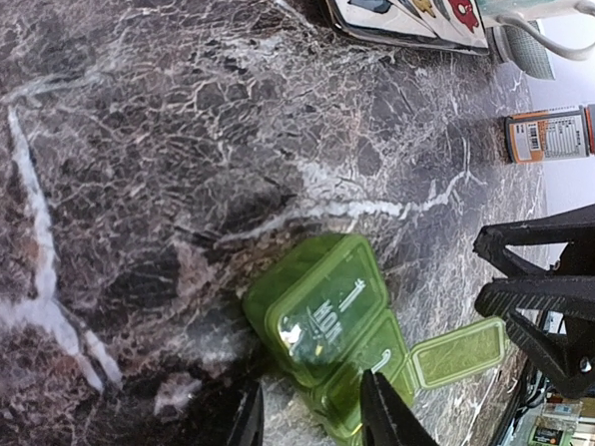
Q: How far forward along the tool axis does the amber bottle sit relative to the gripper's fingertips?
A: approx. 20.6 cm
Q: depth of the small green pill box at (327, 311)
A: approx. 8.7 cm
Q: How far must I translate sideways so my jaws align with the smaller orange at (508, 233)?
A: I can't find the smaller orange in this picture.
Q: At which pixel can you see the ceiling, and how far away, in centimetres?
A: The camera can't see the ceiling from here.
